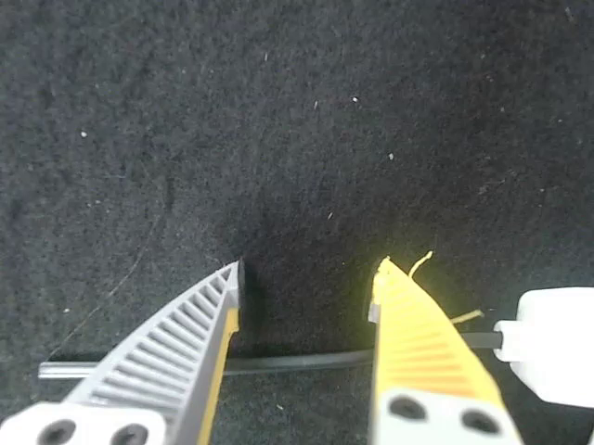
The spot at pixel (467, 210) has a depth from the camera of 4.9 in.
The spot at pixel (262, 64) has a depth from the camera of 4.4 in.
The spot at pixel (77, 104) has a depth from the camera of 4.3 in.
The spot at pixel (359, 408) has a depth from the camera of 5.1 in.
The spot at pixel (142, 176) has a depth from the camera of 4.5 in.
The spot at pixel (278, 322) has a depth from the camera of 4.8 in.
